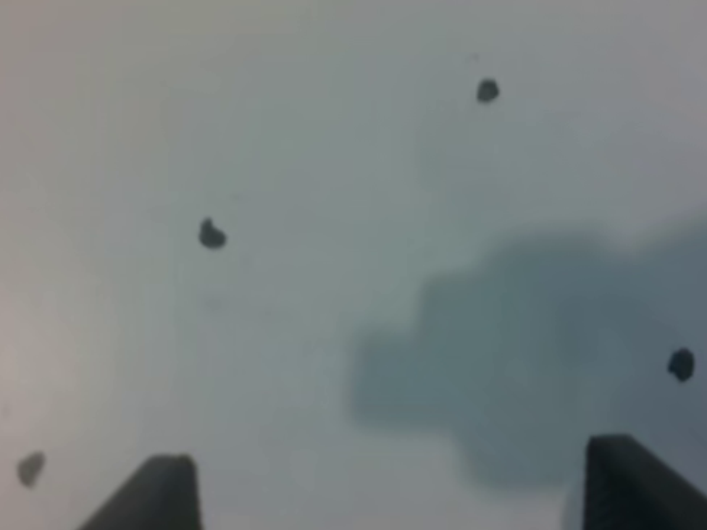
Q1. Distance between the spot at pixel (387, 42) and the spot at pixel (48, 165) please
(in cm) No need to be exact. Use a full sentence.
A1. Measured in 3D, the distance from the spot at pixel (387, 42) to the spot at pixel (48, 165) is 9 cm.

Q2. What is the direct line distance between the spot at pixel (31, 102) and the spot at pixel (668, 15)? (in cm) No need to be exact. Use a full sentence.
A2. The actual distance between the spot at pixel (31, 102) and the spot at pixel (668, 15) is close to 15 cm.

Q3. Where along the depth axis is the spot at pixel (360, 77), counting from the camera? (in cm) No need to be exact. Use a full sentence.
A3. The camera sees the spot at pixel (360, 77) at a depth of 21 cm.

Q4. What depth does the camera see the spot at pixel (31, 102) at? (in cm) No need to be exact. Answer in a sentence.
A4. The camera's distance to the spot at pixel (31, 102) comes out to 21 cm.

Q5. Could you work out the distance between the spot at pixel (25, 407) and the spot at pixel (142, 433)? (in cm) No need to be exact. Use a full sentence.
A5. The distance from the spot at pixel (25, 407) to the spot at pixel (142, 433) is 3 cm.

